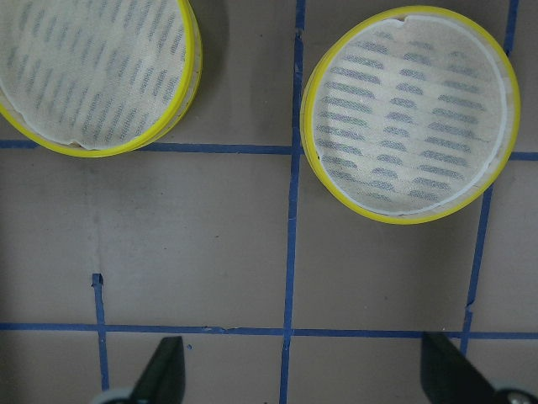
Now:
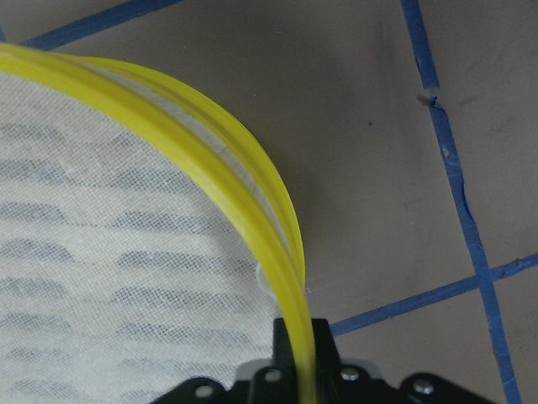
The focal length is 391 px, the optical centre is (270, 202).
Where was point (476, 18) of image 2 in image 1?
[334, 0]
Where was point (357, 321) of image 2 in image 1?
[219, 147]
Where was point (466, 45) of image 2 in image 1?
[324, 12]
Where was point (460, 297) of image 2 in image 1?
[279, 155]
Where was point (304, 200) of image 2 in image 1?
[212, 64]
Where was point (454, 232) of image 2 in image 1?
[287, 115]
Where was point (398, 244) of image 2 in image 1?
[255, 110]
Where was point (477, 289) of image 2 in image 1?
[290, 154]
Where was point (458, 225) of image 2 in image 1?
[290, 112]
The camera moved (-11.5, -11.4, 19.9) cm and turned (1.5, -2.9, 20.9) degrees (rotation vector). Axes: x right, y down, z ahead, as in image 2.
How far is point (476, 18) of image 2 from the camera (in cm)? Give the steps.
Match in image 1: (334, 0)
Lens distortion: small
With the camera's turn undone = (334, 0) rotated by (-1.5, 2.9, -20.9) degrees = (279, -1)
Disparity in x = 279 - 476 = -197 px
Pixels from centre = 279 - 270 = 9 px
Depth = (focal length · move right - pixels from centre · move ahead) / disparity = (391 · (-11.5) - 9 · 19.9) / (-197) = (-4496.5 - 179.1) / (-197) = -4675.6 / (-197) = 23.7 cm
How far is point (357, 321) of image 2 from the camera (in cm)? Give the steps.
Match in image 1: (219, 147)
Lens distortion: small
With the camera's turn undone = (219, 147) rotated by (-1.5, 2.9, -20.9) degrees = (224, 176)
Disparity in y = 176 - 321 = -145 px
Pixels from centre = 176 - 202 = -26 px
Depth = (focal length · move down - pixels from centre · move ahead) / disparity = (391 · (-11.4) - (-26) · 19.9) / (-145) = (-4457.4 - (-517.4)) / (-145) = -3940 / (-145) = 27.2 cm
